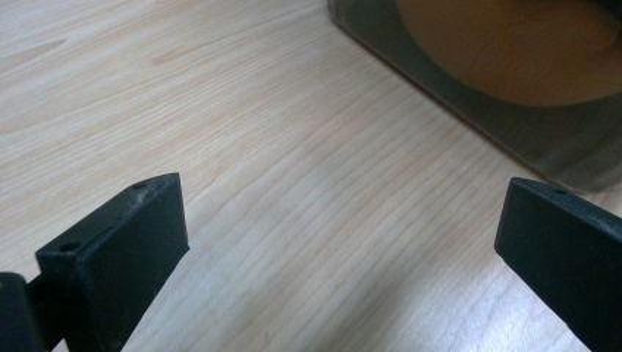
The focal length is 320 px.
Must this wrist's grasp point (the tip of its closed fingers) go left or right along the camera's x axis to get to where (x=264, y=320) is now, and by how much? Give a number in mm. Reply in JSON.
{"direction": "left", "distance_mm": 28}

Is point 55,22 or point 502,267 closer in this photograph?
point 502,267

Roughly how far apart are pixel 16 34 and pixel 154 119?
4.85 inches

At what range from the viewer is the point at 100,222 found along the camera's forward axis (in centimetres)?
6.2

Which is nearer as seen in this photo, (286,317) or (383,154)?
(286,317)

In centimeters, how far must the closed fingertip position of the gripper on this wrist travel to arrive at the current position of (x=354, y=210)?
3.6

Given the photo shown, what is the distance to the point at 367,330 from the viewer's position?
122 mm

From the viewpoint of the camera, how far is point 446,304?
127 millimetres

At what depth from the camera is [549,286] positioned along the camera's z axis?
0.073m

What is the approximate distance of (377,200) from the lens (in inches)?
5.88

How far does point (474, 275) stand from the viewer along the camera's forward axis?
0.437 feet

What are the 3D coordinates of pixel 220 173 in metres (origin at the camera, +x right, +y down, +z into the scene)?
(-0.044, -0.001, 0.155)

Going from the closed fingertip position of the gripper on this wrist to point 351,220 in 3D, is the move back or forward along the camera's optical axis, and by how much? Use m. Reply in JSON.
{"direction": "forward", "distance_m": 0.031}

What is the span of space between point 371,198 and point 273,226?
0.155 feet

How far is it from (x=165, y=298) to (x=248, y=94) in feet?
0.367

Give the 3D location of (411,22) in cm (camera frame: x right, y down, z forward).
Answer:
(5.1, -7.9, 16.2)

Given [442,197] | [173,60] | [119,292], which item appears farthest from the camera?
[173,60]

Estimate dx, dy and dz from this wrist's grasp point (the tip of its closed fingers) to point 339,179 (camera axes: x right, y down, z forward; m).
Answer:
(0.004, -0.006, 0.041)

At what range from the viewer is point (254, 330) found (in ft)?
0.398

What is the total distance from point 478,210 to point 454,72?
0.229 ft

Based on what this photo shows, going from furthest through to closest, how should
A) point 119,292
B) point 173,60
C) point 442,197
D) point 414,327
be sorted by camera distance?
point 173,60 → point 442,197 → point 414,327 → point 119,292

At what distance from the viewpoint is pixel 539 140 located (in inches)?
5.79

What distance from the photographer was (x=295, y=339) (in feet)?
0.394

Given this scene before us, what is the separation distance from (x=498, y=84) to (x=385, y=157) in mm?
61

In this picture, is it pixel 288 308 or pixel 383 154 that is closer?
pixel 288 308

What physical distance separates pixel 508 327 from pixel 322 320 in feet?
0.239

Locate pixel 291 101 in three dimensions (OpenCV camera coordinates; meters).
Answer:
(-0.011, -0.042, 0.178)
